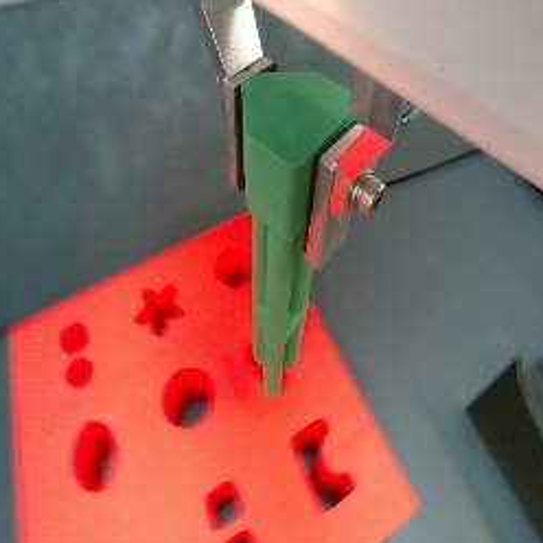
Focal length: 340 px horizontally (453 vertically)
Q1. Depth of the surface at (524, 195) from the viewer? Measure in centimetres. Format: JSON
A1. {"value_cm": 42.7}

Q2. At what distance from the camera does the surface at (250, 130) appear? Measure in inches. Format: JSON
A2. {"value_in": 4.7}

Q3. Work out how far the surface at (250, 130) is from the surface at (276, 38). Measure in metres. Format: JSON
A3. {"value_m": 0.285}

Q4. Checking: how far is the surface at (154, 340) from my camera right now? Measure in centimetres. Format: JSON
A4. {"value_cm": 27.0}

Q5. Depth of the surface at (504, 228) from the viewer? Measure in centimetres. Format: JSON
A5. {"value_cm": 40.1}

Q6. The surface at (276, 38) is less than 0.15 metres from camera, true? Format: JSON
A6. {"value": false}

